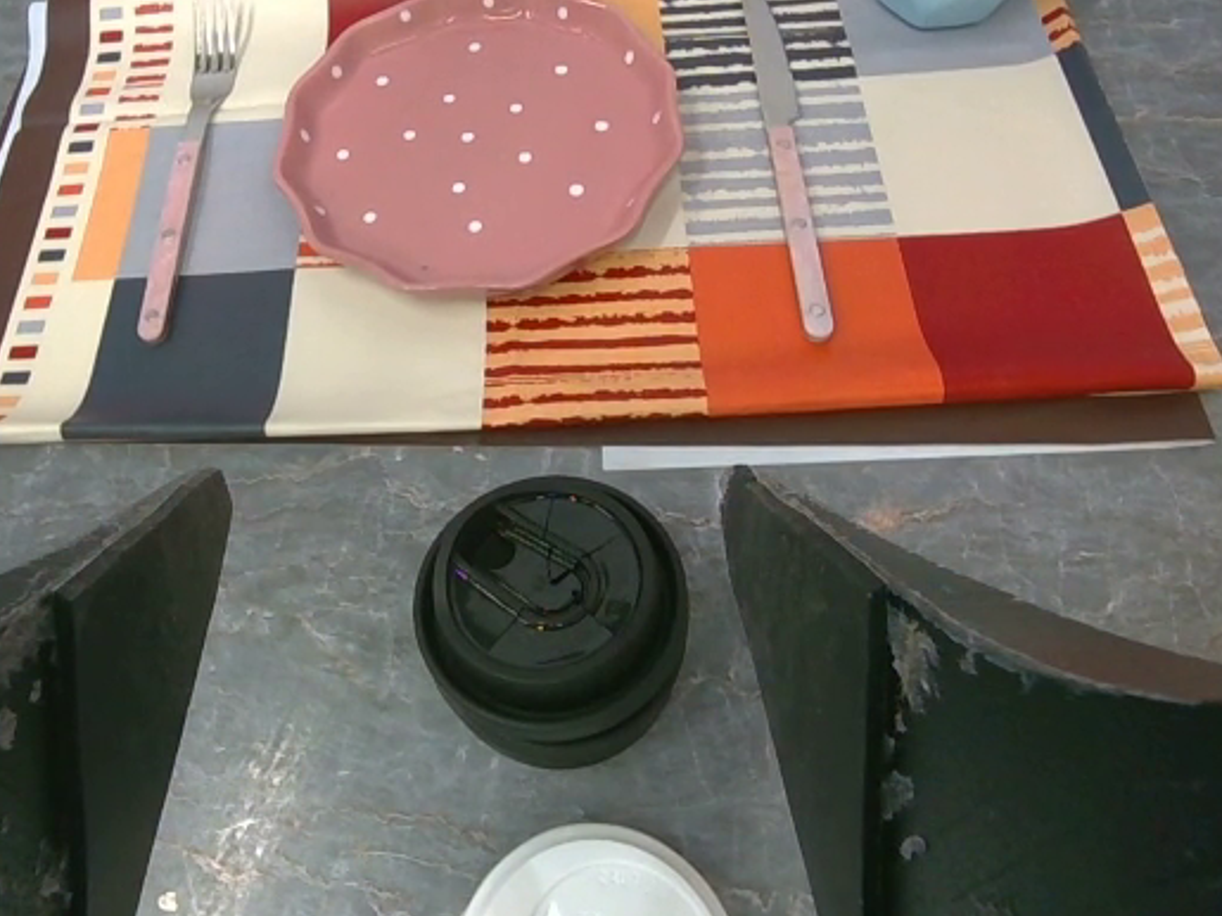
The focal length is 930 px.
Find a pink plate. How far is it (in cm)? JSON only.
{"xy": [482, 136], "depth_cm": 45.8}
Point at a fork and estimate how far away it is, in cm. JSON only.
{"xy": [224, 22], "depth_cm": 52.8}
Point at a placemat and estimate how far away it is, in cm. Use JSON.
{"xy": [1000, 259], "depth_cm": 39.6}
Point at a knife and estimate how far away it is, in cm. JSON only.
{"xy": [772, 74], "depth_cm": 46.3}
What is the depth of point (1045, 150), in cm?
42.0
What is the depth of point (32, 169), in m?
0.498
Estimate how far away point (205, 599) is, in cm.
14.0
